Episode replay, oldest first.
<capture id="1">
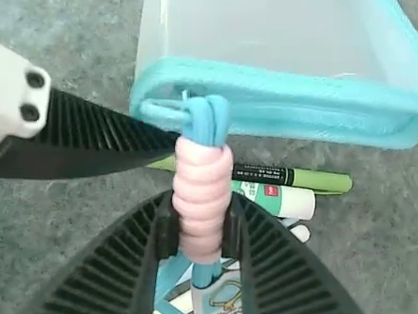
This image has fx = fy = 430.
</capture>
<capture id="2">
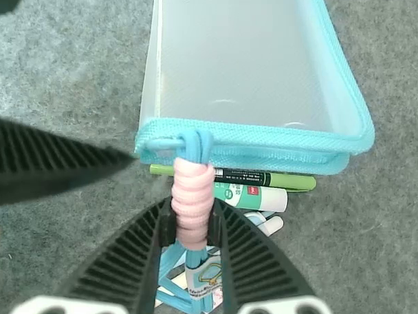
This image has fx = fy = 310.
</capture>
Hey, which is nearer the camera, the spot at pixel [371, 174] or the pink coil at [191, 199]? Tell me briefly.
The pink coil at [191, 199] sits closer.
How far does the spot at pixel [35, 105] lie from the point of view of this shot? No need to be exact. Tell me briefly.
It's about 26 cm away.
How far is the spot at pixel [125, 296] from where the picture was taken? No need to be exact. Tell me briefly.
8 cm.
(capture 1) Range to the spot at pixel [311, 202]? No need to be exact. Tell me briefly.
The depth is 28 cm.
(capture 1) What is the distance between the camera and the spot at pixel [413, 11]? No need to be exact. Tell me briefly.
Depth: 31 cm.
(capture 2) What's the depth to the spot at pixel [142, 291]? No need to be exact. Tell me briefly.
That's 8 cm.
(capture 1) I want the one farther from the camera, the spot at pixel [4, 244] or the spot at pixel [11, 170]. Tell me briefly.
The spot at pixel [4, 244] is deeper.
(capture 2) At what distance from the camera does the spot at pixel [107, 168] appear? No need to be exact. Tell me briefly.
It's 11 cm away.
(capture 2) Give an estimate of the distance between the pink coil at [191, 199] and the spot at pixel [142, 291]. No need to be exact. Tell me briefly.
About 5 cm, straight-line.
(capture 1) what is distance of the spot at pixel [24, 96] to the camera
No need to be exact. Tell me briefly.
I'd say 11 cm.
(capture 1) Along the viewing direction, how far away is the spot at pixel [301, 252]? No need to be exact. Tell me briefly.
Maybe 10 cm.
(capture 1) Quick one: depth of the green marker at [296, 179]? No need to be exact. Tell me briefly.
Maybe 29 cm.
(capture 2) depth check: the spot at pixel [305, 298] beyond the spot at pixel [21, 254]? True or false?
False
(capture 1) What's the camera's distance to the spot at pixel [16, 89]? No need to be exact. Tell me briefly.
11 cm from the camera.
